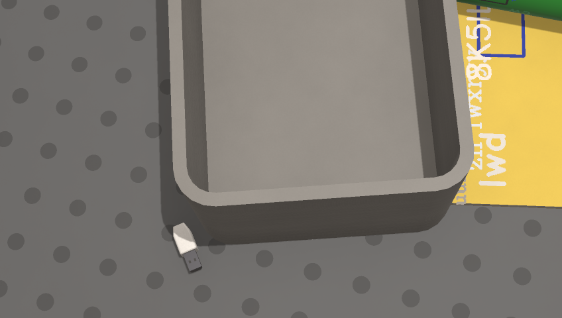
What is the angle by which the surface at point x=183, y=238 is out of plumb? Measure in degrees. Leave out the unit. 90
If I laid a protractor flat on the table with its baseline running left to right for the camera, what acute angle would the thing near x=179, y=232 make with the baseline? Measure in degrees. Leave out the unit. 67
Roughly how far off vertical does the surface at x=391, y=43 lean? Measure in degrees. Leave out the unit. 90
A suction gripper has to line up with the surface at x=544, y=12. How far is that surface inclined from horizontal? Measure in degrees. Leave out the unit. 89
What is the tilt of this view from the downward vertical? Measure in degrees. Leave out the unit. 16
